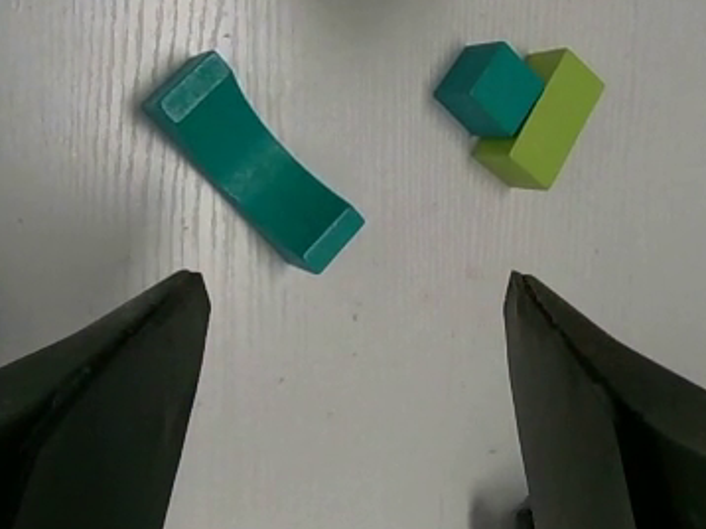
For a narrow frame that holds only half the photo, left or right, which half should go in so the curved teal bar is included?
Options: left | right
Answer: left
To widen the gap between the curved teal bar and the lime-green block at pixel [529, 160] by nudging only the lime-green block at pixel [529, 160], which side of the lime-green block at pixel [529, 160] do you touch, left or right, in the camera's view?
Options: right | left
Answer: left
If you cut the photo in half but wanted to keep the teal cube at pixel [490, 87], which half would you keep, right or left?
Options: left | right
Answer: right
